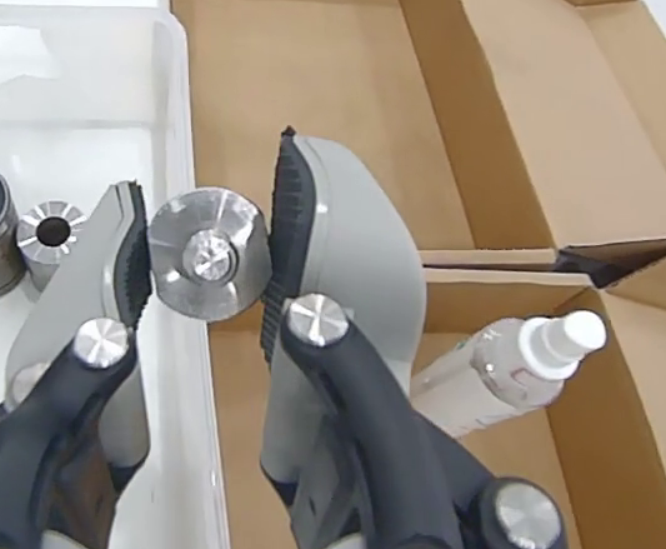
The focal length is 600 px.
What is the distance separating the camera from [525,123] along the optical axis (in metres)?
0.402

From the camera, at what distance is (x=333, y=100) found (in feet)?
1.476

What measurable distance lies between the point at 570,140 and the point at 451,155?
0.261 feet

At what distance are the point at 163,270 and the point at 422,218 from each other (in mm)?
326

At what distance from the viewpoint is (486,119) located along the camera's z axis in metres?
0.413

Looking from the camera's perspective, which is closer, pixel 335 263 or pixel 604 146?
pixel 335 263

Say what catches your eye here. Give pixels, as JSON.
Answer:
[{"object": "small silver collet", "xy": [50, 244]}]

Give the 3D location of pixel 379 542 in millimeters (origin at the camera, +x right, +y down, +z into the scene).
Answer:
(4, 28, 69)

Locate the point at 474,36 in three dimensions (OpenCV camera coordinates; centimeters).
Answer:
(9.8, -16.6, 42.3)

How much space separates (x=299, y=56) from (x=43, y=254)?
263 mm

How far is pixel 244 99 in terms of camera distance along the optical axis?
0.429 m

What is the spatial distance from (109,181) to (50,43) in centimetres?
9.7

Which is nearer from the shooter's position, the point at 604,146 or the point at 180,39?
the point at 180,39

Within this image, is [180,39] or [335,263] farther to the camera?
[180,39]

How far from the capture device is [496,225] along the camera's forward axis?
405mm

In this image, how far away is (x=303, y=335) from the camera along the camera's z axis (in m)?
0.090

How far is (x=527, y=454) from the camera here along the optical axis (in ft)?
1.235

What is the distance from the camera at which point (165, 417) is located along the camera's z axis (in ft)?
1.081
